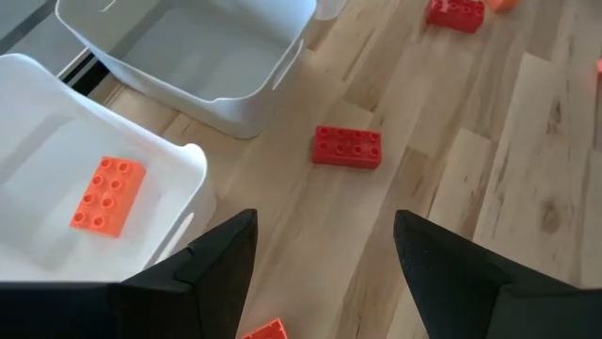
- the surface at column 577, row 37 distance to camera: 37.6 cm
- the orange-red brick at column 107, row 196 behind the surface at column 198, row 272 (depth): 18.2 cm
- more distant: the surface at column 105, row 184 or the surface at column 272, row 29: The surface at column 272, row 29
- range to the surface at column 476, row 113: 32.7 cm
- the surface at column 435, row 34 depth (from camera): 36.7 cm
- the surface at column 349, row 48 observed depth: 35.0 cm
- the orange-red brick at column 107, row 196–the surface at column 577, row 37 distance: 55.0 cm
